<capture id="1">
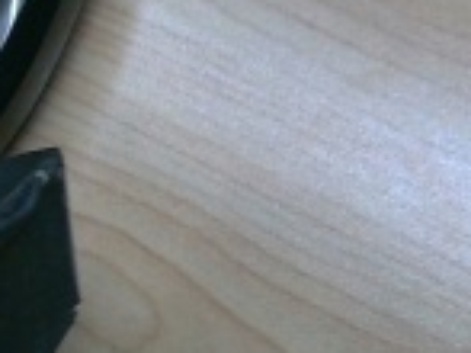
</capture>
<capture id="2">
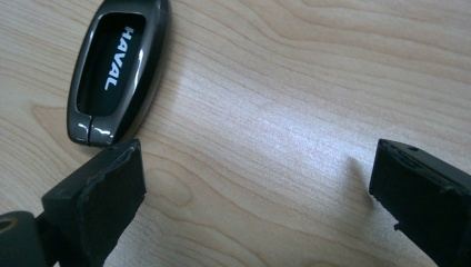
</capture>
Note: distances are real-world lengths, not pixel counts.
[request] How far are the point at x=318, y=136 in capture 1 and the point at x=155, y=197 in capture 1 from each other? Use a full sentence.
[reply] Going straight from the point at x=318, y=136 in capture 1 to the point at x=155, y=197 in capture 1 covers 0.030 metres.
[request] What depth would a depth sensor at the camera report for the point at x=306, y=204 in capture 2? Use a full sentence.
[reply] The distance between the camera and the point at x=306, y=204 in capture 2 comes out to 0.103 metres.
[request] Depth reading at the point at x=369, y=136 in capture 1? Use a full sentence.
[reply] From the lens, the point at x=369, y=136 in capture 1 is about 0.119 metres away.
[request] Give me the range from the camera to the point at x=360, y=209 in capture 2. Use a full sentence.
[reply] The z-distance from the camera to the point at x=360, y=209 in capture 2 is 0.101 metres.
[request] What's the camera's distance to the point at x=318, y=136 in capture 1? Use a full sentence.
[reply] In camera coordinates, the point at x=318, y=136 in capture 1 has a depth of 0.121 metres.
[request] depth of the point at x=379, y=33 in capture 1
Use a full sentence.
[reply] The estimated depth of the point at x=379, y=33 in capture 1 from the camera is 0.124 metres.
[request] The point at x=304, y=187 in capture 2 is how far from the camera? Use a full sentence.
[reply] The point at x=304, y=187 in capture 2 has a depth from the camera of 0.105 metres.
